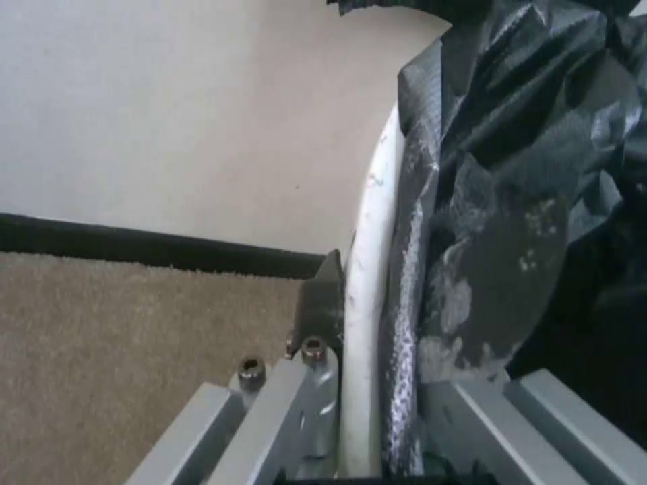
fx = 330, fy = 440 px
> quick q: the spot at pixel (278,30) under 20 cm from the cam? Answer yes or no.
No.
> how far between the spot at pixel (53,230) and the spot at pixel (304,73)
The actual distance between the spot at pixel (53,230) and the spot at pixel (304,73) is close to 38.0 cm.
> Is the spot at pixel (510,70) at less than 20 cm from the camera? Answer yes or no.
Yes.
